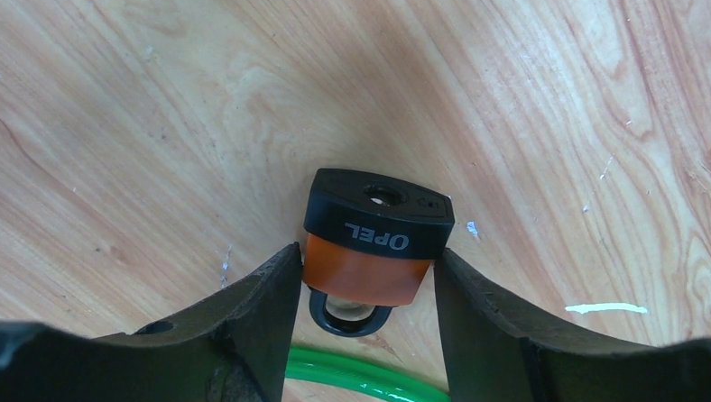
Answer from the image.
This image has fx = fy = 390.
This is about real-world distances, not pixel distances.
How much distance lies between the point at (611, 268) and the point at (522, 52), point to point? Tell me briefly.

0.093 meters or so.

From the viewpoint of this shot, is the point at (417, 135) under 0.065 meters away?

no

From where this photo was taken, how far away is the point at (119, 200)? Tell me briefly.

Approximately 0.149 meters.

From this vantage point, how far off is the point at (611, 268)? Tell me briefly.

0.147 meters or so.

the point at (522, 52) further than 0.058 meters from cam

yes

